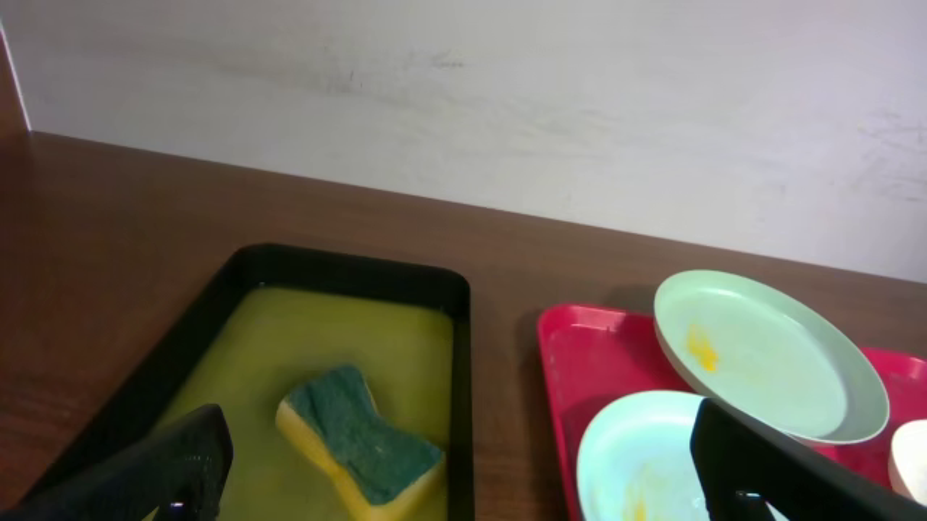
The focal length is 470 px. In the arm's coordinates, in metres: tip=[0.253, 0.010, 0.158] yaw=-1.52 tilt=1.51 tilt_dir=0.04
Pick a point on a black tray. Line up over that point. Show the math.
Black tray: at (348, 268)
Spot straight below the gripper: below the image
Gap right in the image ≈ -0.075 m
Gap up in the image ≈ 0.270 m
Image right, in the arm's axes = (cos(yaw), sin(yaw)) = (cos(-1.52), sin(-1.52)) = (0.051, -0.999)
Image up, in the arm's axes = (-sin(yaw), cos(yaw)) = (0.999, 0.051)
Move = gap right * image right + gap up * image up = -0.075 * (0.051, -0.999) + 0.270 * (0.999, 0.051) = (0.266, 0.089) m
New position = tip + move = (0.253, 0.010) + (0.266, 0.089) = (0.519, 0.099) m
Distance to move = sqrt(0.266^2 + 0.089^2) = 0.280 m
Lined up to begin with (within 0.02 m)? 0.280 >= 0.02, so no
